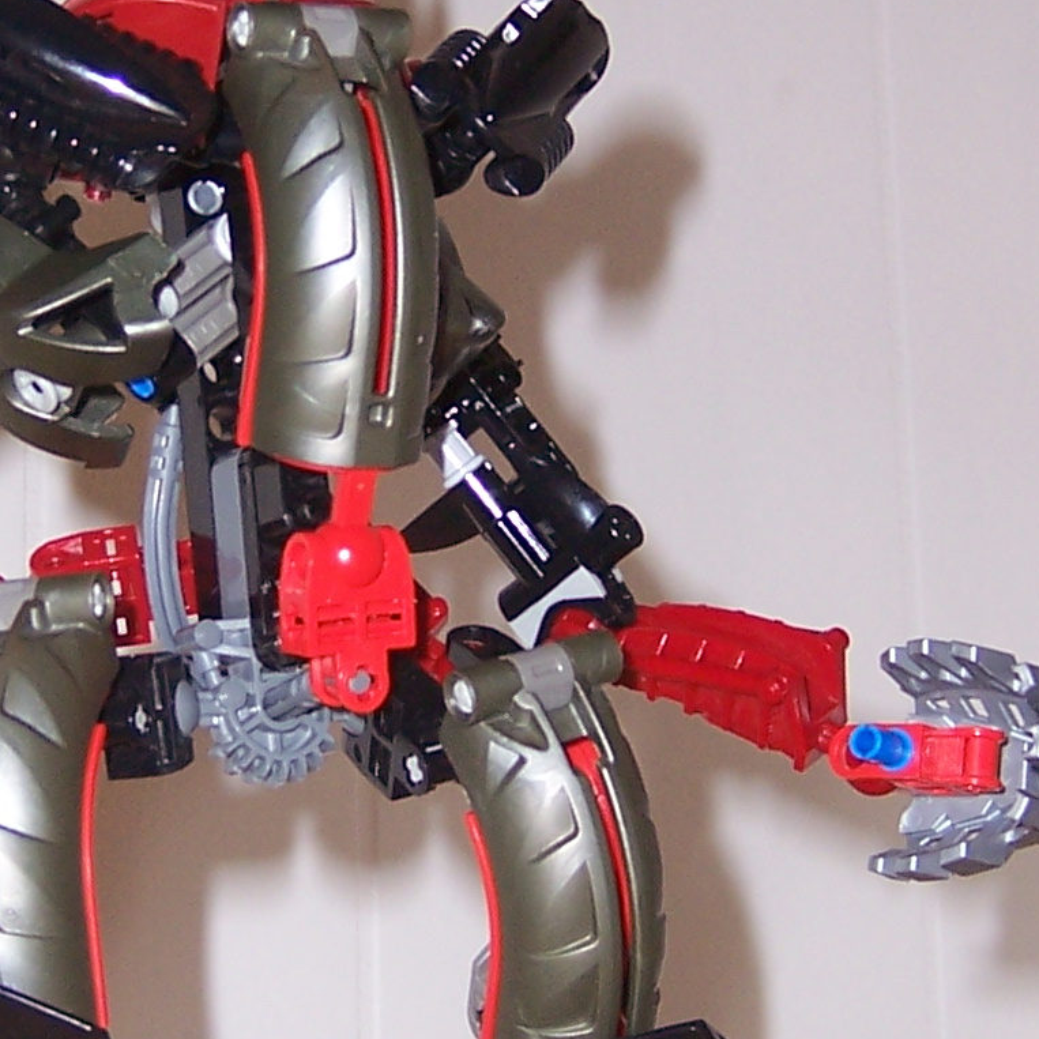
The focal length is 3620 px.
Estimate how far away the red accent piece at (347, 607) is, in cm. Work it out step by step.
Edge pixels: (355, 469), (355, 714)
Actual span ≈ 3.2 cm
Apparent span = 714 - 469 = 245 px
Distance from the camera = focal length * actual span / apparent span = 3620 * 3.2 / 245 = 47.3 cm
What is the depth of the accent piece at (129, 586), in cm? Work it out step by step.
Edge pixels: (38, 545), (153, 644)
Actual span ≈ 2.0 cm
Apparent span = sqrt((153 - 38)^2 + (644 - 545)^2) = 152 px
Distance from the camera = focal length * actual span / apparent span = 3620 * 2.0 / 152 = 47.6 cm
